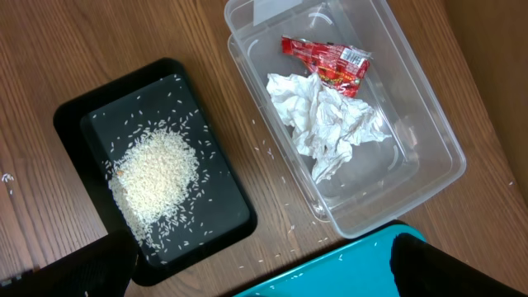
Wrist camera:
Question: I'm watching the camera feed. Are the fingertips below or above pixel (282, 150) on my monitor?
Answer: below

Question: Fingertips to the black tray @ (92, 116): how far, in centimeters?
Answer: 39.4

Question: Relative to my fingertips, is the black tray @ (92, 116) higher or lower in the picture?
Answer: higher

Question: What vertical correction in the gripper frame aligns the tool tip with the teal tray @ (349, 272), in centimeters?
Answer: down: 28.3

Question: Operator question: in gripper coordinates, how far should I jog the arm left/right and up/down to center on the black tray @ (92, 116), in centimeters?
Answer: left: 25.2 and down: 5.6

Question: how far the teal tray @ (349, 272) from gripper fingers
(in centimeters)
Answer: 38.0

